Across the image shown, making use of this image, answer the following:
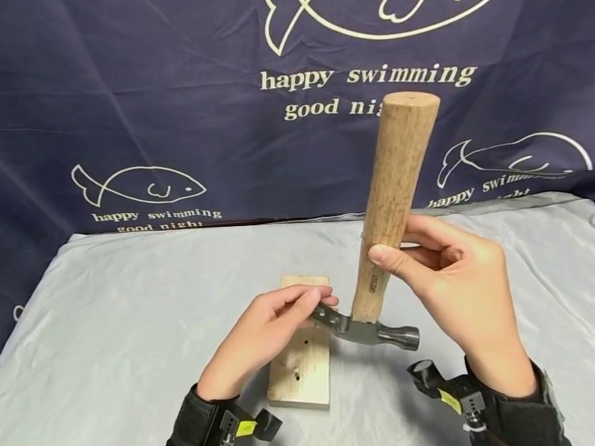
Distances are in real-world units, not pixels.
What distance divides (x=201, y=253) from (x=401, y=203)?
47.8 cm

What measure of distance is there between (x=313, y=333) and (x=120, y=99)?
442 millimetres

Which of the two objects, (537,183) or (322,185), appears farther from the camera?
(537,183)

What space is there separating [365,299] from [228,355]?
0.511 feet

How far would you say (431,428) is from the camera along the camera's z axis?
45.2cm

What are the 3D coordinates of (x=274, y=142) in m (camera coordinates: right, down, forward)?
(-0.034, -0.134, 0.526)

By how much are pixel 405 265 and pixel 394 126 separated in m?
0.130

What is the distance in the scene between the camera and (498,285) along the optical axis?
0.887 ft

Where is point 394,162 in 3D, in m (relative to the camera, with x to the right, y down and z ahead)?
(0.068, -0.046, 0.248)

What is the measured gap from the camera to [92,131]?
1.644ft

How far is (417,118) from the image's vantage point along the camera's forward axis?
0.731ft

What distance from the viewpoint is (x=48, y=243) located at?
669mm

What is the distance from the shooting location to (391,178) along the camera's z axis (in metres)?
0.258

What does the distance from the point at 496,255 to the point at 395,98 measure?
0.152m

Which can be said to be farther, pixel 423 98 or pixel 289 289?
pixel 289 289

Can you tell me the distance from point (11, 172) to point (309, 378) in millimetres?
597

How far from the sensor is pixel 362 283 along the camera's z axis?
1.172ft

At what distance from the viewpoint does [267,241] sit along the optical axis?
675 mm

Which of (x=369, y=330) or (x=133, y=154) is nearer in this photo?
(x=369, y=330)

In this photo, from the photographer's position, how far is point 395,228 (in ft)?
0.966

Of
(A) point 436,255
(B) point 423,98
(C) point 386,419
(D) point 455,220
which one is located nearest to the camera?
(B) point 423,98

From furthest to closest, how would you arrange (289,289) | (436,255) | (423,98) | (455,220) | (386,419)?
(455,220)
(386,419)
(289,289)
(436,255)
(423,98)

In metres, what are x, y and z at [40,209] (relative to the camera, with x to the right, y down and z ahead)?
(-0.484, -0.029, 0.641)
